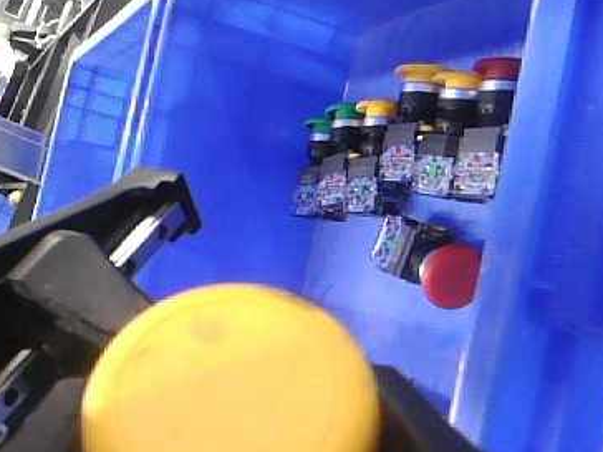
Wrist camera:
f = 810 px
- I'd like to know how much farther the spot at pixel [361, 270] is than the spot at pixel [250, 375] from where the camera is. Reply in plain English.
- From the viewpoint, the spot at pixel [361, 270] is farther than the spot at pixel [250, 375] by approximately 18.0 in.
- Does the spot at pixel [58, 351] lie farther from the camera than the spot at pixel [356, 272]?
- No.
- Which object has the greater depth, the spot at pixel [335, 297] or the spot at pixel [487, 40]? Reply in plain English.
- Of the spot at pixel [335, 297] and the spot at pixel [487, 40], the camera is farther from the spot at pixel [335, 297].
- What depth does the camera see the spot at pixel [426, 149] at? Reply in plain English.
- The camera's distance to the spot at pixel [426, 149] comes out to 18.5 in.
